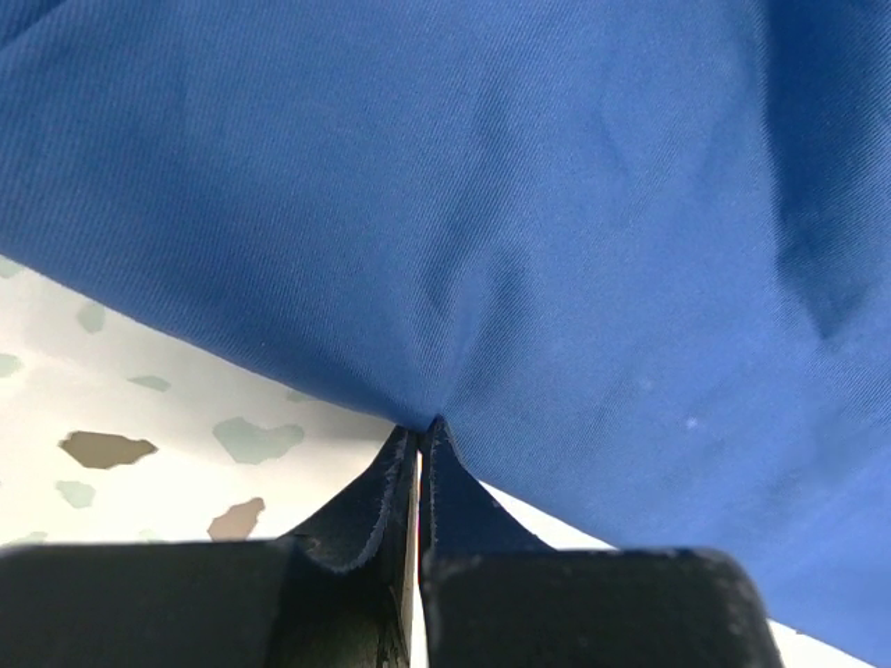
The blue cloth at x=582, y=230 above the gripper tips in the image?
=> yes
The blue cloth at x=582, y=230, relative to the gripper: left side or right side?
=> right
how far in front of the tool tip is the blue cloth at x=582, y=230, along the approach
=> 2.7 centimetres
